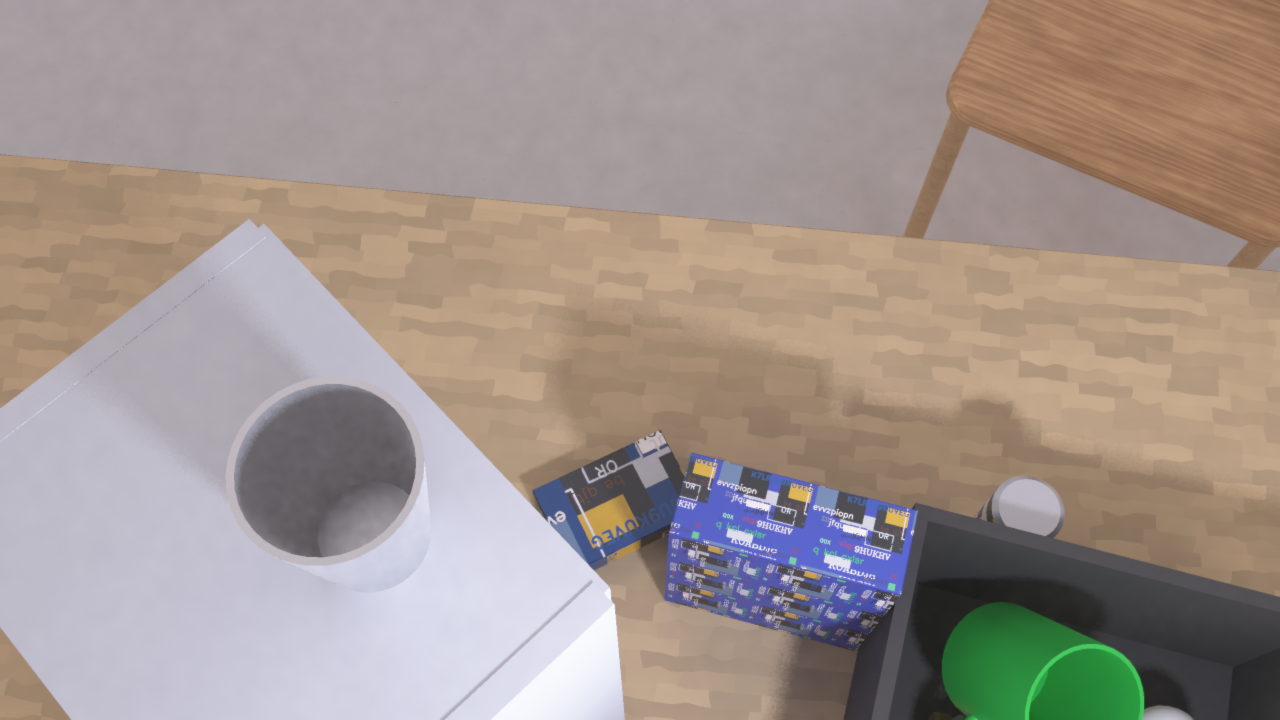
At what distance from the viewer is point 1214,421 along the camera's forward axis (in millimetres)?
1153

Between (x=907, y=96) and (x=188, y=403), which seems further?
(x=907, y=96)

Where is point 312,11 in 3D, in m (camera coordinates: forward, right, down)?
(2.210, -0.536, -0.571)

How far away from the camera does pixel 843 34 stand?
7.189 feet

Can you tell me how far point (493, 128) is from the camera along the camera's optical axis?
2.12 meters

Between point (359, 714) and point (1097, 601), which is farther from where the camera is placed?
point (1097, 601)

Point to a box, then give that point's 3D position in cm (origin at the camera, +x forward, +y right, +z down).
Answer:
(615, 501), at (109.7, -2.0, 11.5)

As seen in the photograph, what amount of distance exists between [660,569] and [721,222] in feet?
1.07

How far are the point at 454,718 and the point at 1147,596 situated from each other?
0.61 metres

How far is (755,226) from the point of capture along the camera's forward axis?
4.017 feet

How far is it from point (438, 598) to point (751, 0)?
1818 mm

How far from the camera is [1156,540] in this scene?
111.3 cm

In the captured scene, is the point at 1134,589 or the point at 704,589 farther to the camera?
the point at 704,589

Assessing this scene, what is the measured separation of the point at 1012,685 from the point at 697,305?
0.44 metres

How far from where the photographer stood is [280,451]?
51.4 centimetres

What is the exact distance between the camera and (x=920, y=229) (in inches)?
74.27

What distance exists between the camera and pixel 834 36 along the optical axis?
219.0cm

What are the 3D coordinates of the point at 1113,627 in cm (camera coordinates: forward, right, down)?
(106.0, 37.2, 21.0)
